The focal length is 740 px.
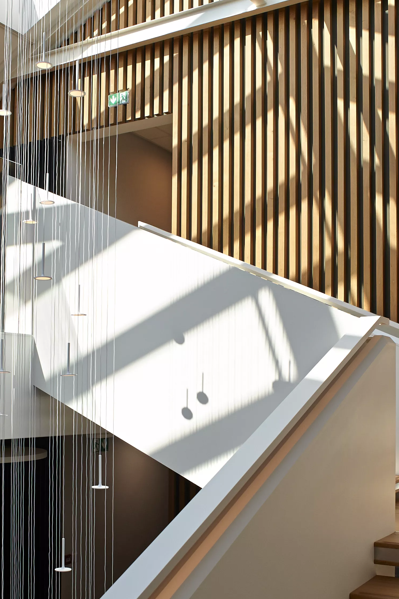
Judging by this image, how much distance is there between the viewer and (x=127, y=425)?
5298 mm

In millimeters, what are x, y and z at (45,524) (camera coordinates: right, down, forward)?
(-1416, 2068, 6585)

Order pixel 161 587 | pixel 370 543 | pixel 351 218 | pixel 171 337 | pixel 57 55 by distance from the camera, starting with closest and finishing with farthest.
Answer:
pixel 161 587, pixel 370 543, pixel 171 337, pixel 351 218, pixel 57 55

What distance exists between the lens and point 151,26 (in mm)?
7643

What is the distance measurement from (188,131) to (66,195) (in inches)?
70.0

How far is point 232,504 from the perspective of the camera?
2301mm

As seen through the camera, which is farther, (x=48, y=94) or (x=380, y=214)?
(x=48, y=94)

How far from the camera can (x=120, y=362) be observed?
5.43m

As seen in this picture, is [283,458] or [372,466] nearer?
[283,458]

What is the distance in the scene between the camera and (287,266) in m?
6.45

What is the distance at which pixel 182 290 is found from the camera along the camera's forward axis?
520 centimetres

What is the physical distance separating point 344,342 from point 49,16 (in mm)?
2419

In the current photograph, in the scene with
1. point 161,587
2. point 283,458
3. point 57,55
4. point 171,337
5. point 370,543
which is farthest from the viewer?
point 57,55

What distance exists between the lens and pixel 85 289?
5892mm

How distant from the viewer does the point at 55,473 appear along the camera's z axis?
21.6 ft

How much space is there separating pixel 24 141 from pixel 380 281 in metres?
2.93

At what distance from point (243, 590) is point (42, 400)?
438 centimetres

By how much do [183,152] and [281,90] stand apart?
113 cm

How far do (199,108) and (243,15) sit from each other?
2.89 feet

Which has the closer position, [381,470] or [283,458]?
[283,458]

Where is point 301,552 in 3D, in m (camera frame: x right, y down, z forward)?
(0.36, 0.90, 2.55)

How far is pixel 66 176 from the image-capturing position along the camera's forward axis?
332 inches

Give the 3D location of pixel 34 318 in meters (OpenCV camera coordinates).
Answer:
(-1.36, 0.16, 6.04)
